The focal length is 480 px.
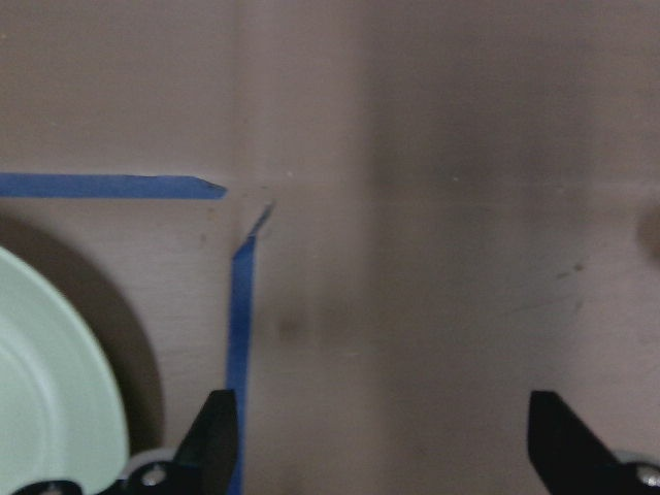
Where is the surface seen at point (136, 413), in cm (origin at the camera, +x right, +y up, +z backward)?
(-8.4, -7.0, -20.5)

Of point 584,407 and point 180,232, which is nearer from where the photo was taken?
point 180,232

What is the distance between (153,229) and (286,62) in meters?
0.09

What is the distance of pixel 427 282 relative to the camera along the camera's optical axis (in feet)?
0.73

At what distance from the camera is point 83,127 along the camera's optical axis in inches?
7.87

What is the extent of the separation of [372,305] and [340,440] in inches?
2.50

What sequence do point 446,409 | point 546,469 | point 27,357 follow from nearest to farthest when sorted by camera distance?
1. point 546,469
2. point 27,357
3. point 446,409

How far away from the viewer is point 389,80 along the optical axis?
0.22 meters

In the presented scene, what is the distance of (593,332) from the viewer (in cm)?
23.6

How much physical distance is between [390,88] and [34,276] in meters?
0.17

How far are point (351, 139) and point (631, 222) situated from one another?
0.15 metres

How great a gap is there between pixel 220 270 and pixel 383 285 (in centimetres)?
7.4

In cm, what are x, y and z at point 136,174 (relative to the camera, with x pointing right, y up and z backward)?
(-8.3, 3.2, -20.3)

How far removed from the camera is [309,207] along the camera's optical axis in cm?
21.4

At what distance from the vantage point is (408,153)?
22.0cm

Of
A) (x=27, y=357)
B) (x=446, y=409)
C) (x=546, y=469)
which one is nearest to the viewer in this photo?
(x=546, y=469)

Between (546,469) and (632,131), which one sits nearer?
(546,469)

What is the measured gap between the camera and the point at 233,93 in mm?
208

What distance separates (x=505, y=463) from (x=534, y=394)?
110mm

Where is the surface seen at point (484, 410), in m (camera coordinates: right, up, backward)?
(0.072, -0.077, -0.229)

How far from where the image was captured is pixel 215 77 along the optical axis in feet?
0.68

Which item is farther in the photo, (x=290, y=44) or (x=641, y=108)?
(x=641, y=108)

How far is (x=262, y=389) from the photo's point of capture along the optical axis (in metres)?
0.21
